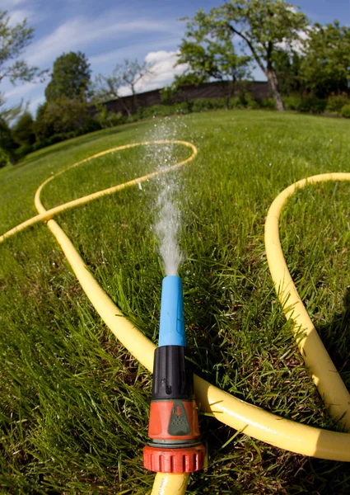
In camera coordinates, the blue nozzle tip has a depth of 31.3 cm.
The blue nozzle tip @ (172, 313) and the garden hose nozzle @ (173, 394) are 5.9 cm apart.
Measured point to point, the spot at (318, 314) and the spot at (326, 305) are 1.0 cm apart.
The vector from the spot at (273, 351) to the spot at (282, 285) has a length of 5.4 cm.
